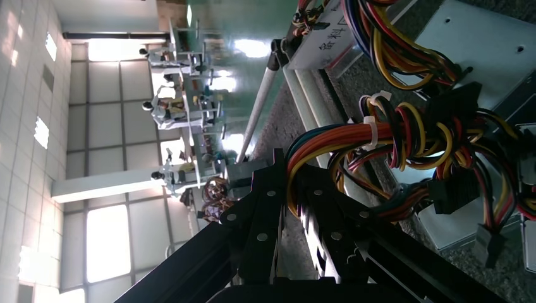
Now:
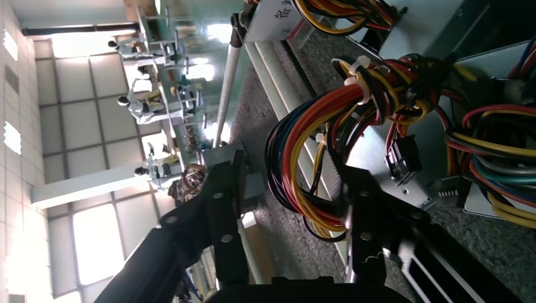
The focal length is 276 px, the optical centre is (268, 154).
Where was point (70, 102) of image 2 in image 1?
[97, 103]
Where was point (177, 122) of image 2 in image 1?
[197, 131]
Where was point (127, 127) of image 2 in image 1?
[148, 131]
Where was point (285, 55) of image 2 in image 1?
[321, 82]
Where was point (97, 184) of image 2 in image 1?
[114, 183]
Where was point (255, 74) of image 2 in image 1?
[289, 97]
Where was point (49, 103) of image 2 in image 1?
[78, 102]
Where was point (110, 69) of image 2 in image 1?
[138, 74]
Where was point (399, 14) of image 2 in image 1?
[463, 72]
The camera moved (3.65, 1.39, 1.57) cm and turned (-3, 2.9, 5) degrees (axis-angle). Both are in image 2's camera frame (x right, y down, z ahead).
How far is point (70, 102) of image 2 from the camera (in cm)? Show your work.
Match in image 1: (97, 103)
Lens distortion: small
Corrected for the turn = (97, 103) rotated by (3, -2.9, -5) degrees = (71, 102)
Parallax in x = 71 − 70 = 1 px, too small to triangulate
Estimated depth ≈ 778.4 cm
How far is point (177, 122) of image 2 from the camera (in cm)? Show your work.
Match in image 1: (197, 131)
Lens distortion: small
Corrected for the turn = (197, 131) rotated by (3, -2.9, -5) degrees = (179, 123)
Parallax in x = 179 − 177 = 2 px, too small to triangulate
Estimated depth ≈ 689.1 cm
